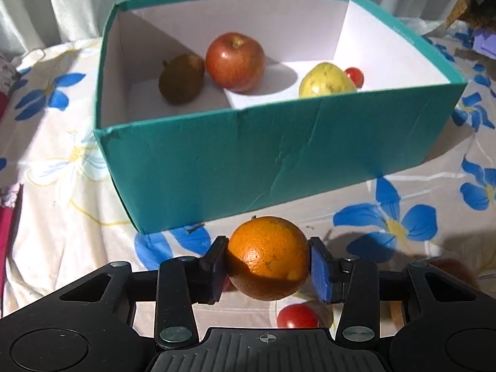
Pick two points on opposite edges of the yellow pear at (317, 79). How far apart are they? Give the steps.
True size: about 4.6 cm
Endpoints: (300, 82), (347, 76)
Apparent size = sqrt((347 - 300)^2 + (82 - 76)^2) = 47 px
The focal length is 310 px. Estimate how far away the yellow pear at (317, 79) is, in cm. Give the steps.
Depth = focal length * true size / apparent size = 310 * 4.6 / 47 = 30.3 cm
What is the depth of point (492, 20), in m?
0.360
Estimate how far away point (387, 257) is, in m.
0.231
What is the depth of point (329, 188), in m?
0.264
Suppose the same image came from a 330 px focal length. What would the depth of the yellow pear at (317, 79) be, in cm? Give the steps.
Depth = focal length * true size / apparent size = 330 * 4.6 / 47 = 32.3 cm
